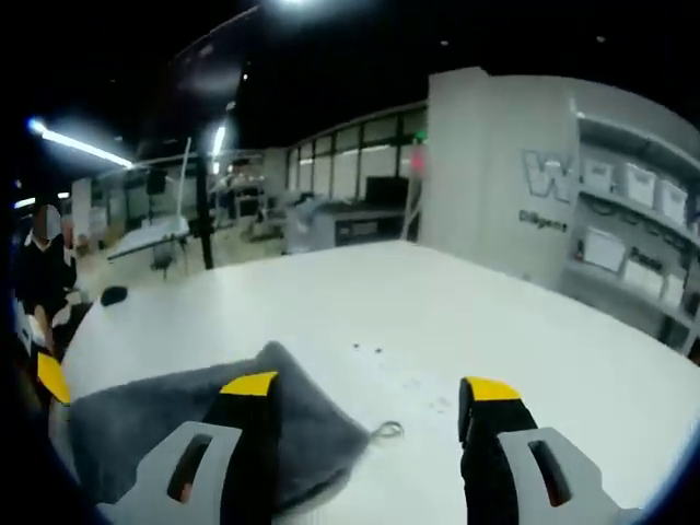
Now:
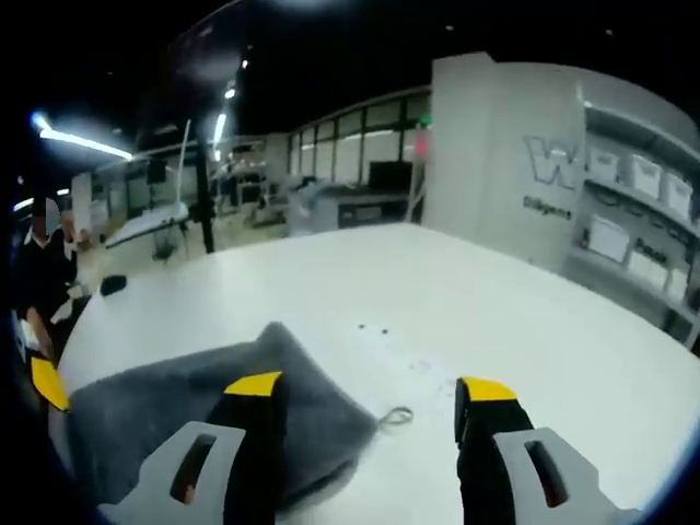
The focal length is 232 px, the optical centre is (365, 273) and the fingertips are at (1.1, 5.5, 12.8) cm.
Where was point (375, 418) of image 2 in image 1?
[367, 431]
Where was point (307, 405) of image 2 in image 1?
[305, 418]
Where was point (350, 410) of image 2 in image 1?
[345, 425]
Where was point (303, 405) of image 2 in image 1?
[301, 418]
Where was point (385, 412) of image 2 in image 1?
[377, 426]
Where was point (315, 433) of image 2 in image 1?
[313, 446]
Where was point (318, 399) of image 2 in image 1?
[315, 414]
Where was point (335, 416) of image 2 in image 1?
[333, 431]
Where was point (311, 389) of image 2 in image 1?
[308, 404]
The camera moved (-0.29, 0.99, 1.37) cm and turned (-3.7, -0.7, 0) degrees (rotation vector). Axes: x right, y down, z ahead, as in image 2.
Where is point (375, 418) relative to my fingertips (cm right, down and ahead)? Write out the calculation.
Same point in image 1: (367, 431)
Lens distortion: too large to triangulate
Depth by eye ≈ 17.0 cm
Right of the camera ≈ 0.8 cm
Down from the camera ≈ 12.3 cm
Offset = (right, down, depth) − fingertips = (0.8, 12.3, 17.0) − (1.1, 5.5, 12.8) = (-0.3, 6.8, 4.2) cm
Would closing now pinch that exact spot? no
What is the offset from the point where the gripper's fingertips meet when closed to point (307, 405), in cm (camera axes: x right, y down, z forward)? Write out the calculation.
Same point in image 1: (305, 418)
Lens distortion: too large to triangulate
Depth by eye ≈ 17.1 cm
Right of the camera ≈ -4.9 cm
Down from the camera ≈ 11.3 cm
Offset = (right, down, depth) − fingertips = (-4.9, 11.3, 17.1) − (1.1, 5.5, 12.8) = (-6.0, 5.8, 4.3) cm
Would closing now pinch that exact spot? no
